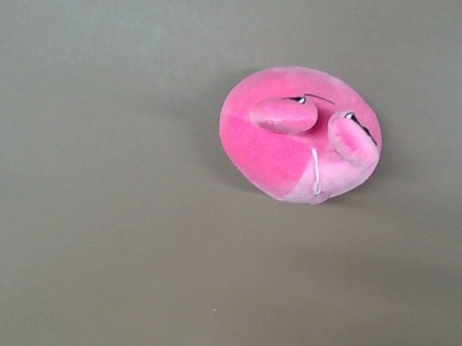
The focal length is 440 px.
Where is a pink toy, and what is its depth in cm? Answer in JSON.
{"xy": [300, 134], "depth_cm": 43.2}
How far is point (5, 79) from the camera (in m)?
0.576
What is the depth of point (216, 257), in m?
0.630
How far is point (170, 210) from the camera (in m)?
0.614
